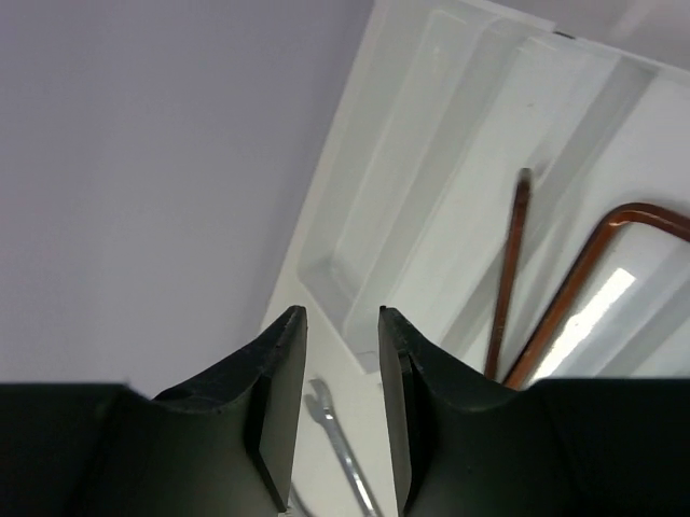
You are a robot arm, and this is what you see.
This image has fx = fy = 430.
| line length the white tray at [431, 162] to the surface at [494, 316] | 0.113 metres |
| measured depth of the white tray at [431, 162] | 0.298 metres |
| camera distance difference the surface at [385, 246] vs the surface at [297, 382] | 0.213 metres |
| the surface at [660, 26] observed depth | 0.206 metres |
| further back: the surface at [308, 239] or the surface at [494, 316] | the surface at [308, 239] |
